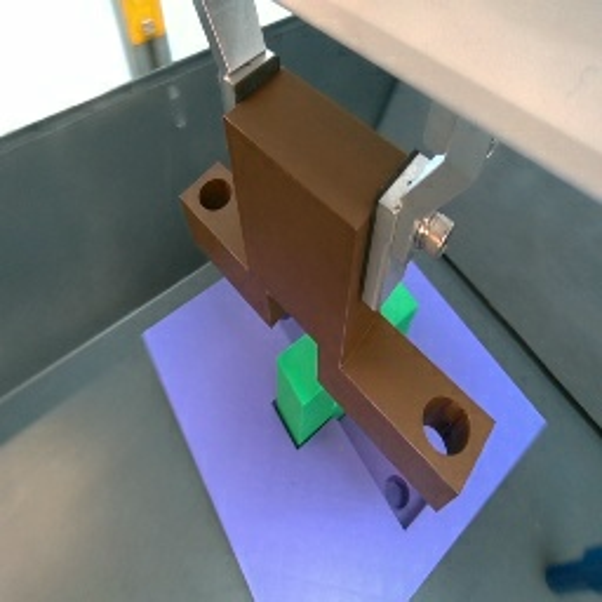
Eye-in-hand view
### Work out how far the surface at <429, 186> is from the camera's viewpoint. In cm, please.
Close to 9.7 centimeters.

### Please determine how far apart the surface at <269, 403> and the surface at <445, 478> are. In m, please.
I'd say 0.156 meters.

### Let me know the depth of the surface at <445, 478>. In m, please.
Roughly 0.143 meters.

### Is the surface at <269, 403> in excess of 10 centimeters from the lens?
Yes

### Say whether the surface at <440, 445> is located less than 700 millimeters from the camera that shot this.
Yes

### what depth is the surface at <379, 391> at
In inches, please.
It's roughly 6.2 inches from the lens.

